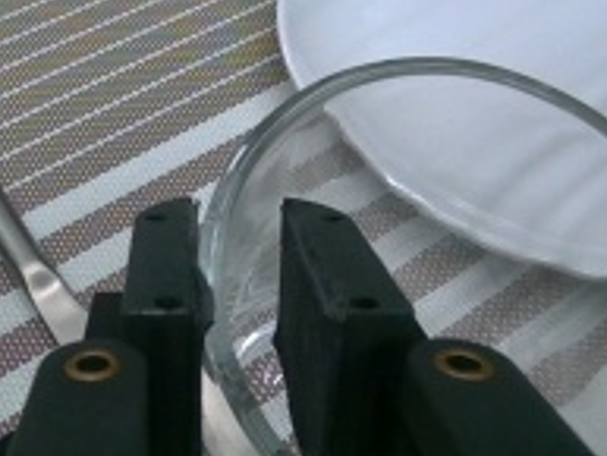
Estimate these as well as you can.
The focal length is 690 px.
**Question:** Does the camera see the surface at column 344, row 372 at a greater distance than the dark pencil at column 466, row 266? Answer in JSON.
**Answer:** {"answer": null}

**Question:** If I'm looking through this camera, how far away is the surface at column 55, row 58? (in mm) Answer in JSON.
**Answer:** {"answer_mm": 242}

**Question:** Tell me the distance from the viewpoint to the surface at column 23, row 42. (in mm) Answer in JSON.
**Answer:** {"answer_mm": 245}

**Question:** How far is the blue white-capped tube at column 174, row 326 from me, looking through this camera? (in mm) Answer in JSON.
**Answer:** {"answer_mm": null}

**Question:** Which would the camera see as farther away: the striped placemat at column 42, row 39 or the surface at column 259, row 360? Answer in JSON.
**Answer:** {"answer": "striped placemat at column 42, row 39"}

